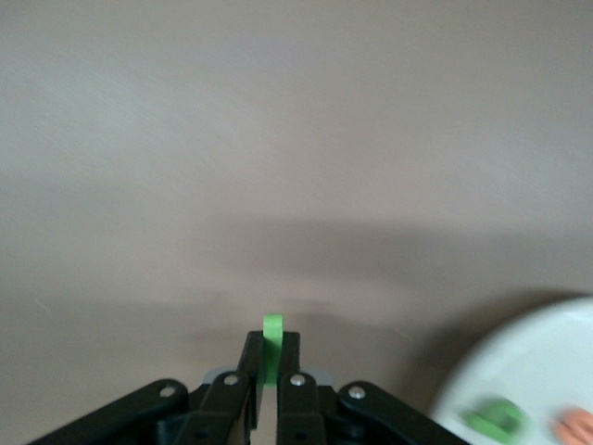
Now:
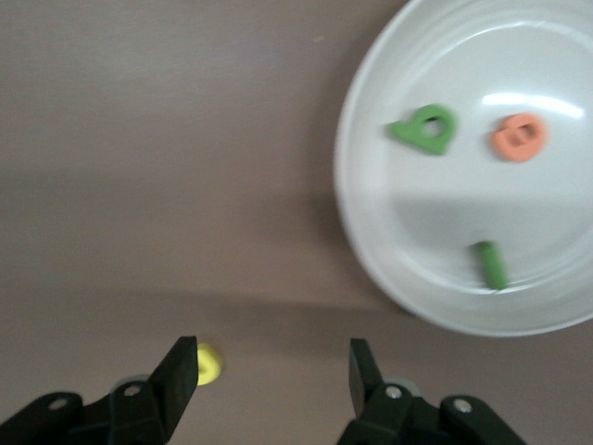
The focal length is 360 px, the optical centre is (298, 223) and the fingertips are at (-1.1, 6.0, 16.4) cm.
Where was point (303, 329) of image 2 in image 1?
out of view
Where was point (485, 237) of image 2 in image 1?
out of view
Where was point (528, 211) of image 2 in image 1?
out of view
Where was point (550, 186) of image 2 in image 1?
out of view
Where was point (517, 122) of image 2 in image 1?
[579, 420]
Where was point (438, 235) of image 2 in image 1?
out of view
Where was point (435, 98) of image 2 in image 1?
[507, 391]
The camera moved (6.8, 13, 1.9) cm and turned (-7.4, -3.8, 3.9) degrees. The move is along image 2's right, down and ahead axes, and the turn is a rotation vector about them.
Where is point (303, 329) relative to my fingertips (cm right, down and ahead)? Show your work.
In image 1: out of view, so can't triangulate
Depth ≈ 23.5 cm
Right of the camera = (x - centre x) · depth / focal length = (303 - 298) · 23.5 / 360 = 0.3 cm
Down from the camera = (y - centre y) · depth / focal length = (329 - 223) · 23.5 / 360 = 6.9 cm
Offset = (right, down, depth) - fingertips = (0.3, 6.9, 23.5) - (-1.1, 6.0, 16.4) = (1.4, 0.9, 7.1) cm
Would closing now pinch that exact spot? no
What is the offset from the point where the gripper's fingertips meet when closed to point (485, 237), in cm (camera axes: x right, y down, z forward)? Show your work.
In image 1: out of view, so can't triangulate
Depth ≈ 21.0 cm
Right of the camera = (x - centre x) · depth / focal length = (485 - 298) · 21.0 / 360 = 10.9 cm
Down from the camera = (y - centre y) · depth / focal length = (237 - 223) · 21.0 / 360 = 0.8 cm
Offset = (right, down, depth) - fingertips = (10.9, 0.8, 21.0) - (-1.1, 6.0, 16.4) = (12.0, -5.2, 4.6) cm
Would closing now pinch that exact spot? no
